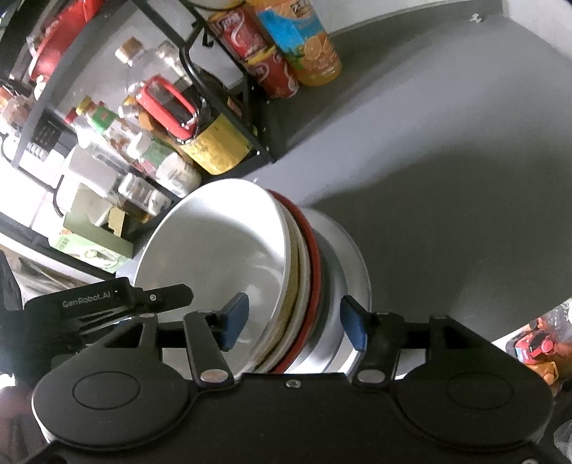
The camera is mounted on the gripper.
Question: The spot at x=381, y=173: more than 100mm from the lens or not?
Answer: yep

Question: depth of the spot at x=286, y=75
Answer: about 38cm

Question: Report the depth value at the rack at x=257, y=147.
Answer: about 33cm

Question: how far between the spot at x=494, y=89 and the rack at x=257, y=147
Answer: about 34cm

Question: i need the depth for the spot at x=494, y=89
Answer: about 24cm

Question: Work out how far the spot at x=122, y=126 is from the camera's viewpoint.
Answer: about 33cm

